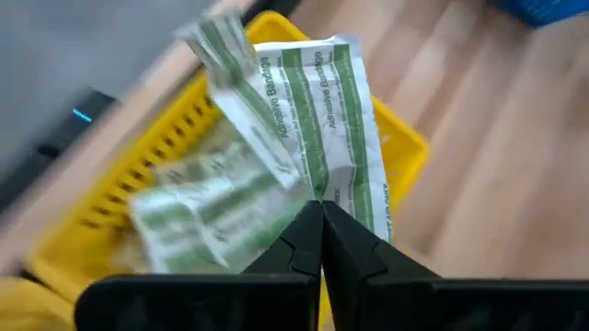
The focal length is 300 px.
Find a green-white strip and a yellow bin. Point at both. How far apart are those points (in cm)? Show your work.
Green-white strip: pixel (291, 54), depth ≈ 10.9 cm
Yellow bin: pixel (70, 261), depth ≈ 12.6 cm
Offset in the image plane ≈ 12.5 cm
Depth offset = 12.6 - 10.9 = 1.7 cm
Total distance = √(offset in the image plane² + depth offset²) = √(12.5² + 1.7²) = 12.6 cm
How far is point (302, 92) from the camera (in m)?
0.109
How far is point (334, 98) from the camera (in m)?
0.110
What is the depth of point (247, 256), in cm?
13.6
